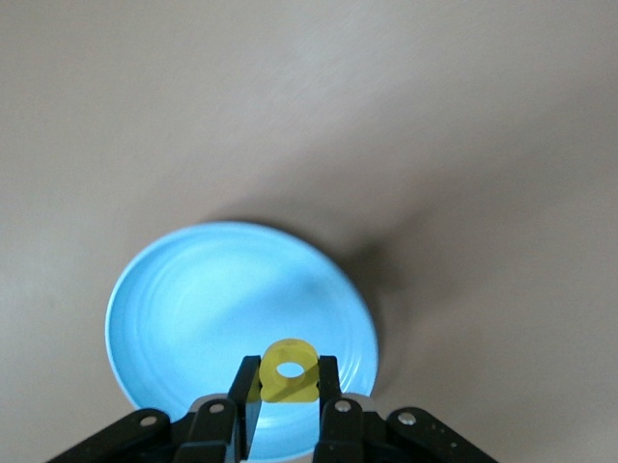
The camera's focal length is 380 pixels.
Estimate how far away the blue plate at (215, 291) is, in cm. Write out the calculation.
True size ≈ 18.8 cm
Edge pixels: (106, 333), (360, 299)
Apparent size = √((360 − 106)² + (333 − 299)²) = 256 px
Distance from the camera = focal length × true size / apparent size = 380 × 18.8 / 256 = 27.9 cm
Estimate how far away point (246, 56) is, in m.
0.233
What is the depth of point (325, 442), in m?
0.093
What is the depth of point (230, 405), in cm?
11.8
